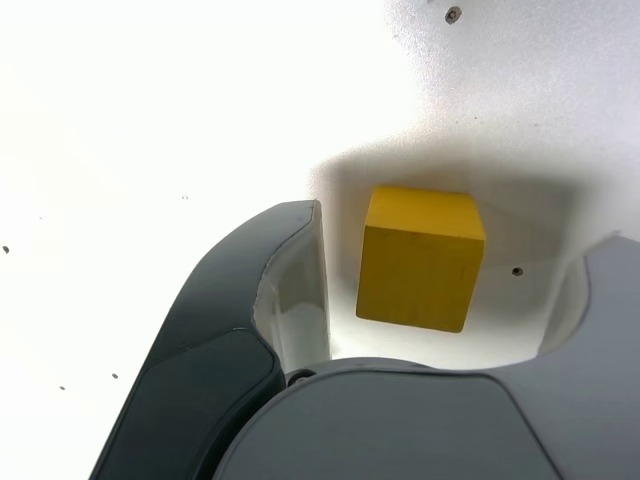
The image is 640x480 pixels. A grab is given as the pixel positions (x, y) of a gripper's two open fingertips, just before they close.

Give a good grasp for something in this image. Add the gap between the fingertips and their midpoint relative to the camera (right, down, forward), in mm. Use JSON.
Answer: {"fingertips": [[340, 232], [495, 251]], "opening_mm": 63, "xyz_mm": [41, 1, 162]}

